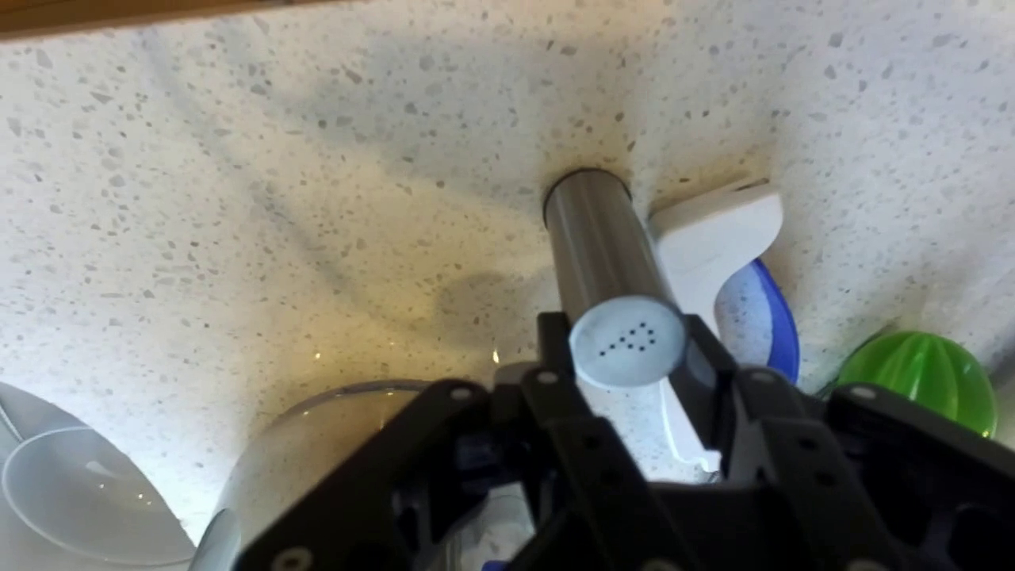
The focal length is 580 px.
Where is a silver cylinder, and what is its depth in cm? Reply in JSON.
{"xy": [599, 238], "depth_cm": 17.4}
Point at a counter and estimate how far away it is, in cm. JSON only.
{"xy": [357, 103], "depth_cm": 19.5}
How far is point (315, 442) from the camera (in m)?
0.242
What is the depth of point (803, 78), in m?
0.203
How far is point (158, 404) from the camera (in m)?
0.258
